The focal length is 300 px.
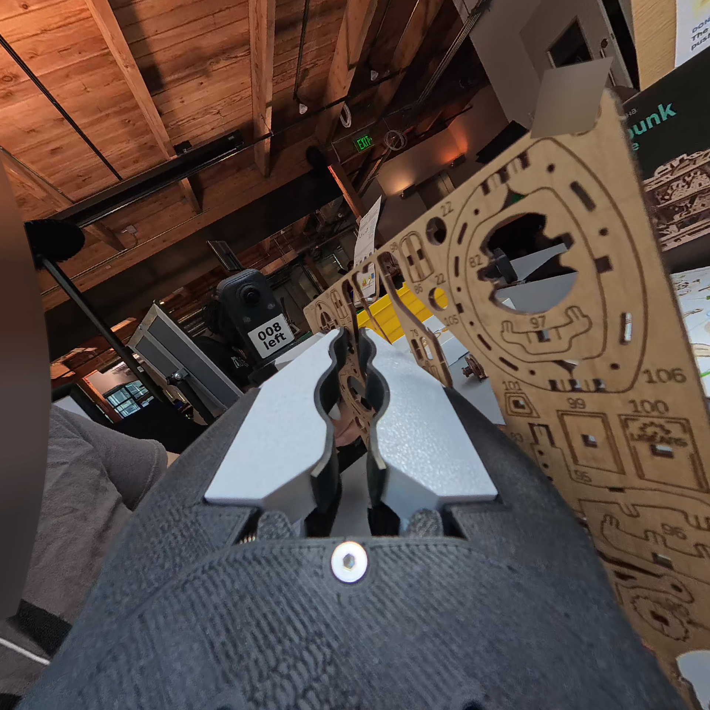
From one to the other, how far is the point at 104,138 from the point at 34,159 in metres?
0.62

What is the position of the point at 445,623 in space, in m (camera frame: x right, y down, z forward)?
(0.013, 0.039, 0.043)

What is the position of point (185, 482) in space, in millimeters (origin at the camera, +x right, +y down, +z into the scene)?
(-38, 29, 67)

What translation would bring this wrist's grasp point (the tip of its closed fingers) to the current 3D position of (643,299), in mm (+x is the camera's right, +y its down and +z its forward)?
(58, 2, -94)

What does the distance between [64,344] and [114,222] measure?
1.93 metres

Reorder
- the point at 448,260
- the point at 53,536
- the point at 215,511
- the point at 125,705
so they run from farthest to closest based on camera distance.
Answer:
1. the point at 53,536
2. the point at 448,260
3. the point at 215,511
4. the point at 125,705

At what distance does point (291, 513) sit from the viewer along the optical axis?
0.07 meters

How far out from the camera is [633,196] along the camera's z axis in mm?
52

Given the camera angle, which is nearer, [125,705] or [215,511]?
[125,705]

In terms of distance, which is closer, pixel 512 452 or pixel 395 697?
pixel 395 697

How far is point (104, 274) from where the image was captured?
171.08 inches

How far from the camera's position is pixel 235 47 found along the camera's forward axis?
9.592 feet

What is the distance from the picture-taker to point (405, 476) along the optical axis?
6.8cm

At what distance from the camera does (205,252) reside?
493.4 cm

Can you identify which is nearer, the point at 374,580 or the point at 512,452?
the point at 374,580

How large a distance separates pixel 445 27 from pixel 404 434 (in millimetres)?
6677

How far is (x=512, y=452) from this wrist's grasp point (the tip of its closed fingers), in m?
0.10

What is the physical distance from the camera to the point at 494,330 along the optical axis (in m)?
0.09

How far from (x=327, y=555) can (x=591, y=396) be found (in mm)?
70

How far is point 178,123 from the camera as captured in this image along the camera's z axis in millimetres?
3332

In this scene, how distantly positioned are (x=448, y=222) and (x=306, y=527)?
10.90 inches

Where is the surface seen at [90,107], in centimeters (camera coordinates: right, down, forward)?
(-233.3, -218.3, 262.3)

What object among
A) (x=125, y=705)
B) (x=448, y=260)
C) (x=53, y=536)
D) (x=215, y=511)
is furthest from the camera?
(x=53, y=536)

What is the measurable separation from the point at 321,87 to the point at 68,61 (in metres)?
3.00

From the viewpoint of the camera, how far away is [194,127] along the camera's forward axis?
3.51 metres

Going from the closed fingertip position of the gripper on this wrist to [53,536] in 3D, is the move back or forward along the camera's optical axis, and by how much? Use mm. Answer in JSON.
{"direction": "forward", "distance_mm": 81}

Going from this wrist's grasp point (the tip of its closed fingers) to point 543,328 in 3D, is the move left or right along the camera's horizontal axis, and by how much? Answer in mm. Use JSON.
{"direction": "right", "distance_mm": 50}
